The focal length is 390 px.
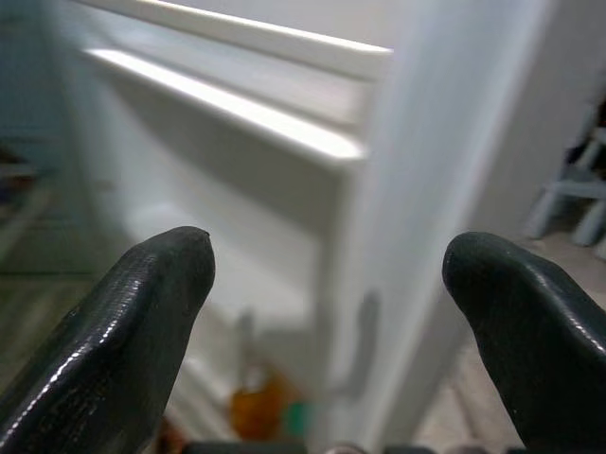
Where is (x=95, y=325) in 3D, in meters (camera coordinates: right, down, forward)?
(-0.031, 0.015, 0.058)

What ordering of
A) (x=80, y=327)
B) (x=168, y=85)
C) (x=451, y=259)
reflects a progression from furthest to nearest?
1. (x=168, y=85)
2. (x=451, y=259)
3. (x=80, y=327)

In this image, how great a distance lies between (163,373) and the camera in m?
0.075

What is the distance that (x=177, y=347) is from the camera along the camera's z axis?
0.082 metres

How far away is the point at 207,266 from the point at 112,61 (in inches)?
13.80

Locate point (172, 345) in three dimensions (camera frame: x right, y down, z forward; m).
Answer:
(-0.027, 0.024, 0.079)

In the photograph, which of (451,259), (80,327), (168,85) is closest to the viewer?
(80,327)

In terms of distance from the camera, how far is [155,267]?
0.070 m

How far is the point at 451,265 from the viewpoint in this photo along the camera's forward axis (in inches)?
3.99

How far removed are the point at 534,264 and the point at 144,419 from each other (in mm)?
78

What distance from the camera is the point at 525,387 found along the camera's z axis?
0.237 feet

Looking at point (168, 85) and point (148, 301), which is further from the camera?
point (168, 85)

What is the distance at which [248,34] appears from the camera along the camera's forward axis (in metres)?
0.228

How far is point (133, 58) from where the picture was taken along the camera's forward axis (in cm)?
35.1

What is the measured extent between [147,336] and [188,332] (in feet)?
0.085

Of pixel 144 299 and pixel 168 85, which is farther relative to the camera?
pixel 168 85

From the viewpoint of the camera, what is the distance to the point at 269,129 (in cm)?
24.6

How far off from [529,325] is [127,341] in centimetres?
7.0

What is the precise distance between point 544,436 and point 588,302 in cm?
2.6

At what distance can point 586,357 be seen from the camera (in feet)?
0.197

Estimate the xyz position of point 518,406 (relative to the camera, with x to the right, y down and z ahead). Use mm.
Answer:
(42, 35, 76)

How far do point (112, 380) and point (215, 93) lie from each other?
260 mm
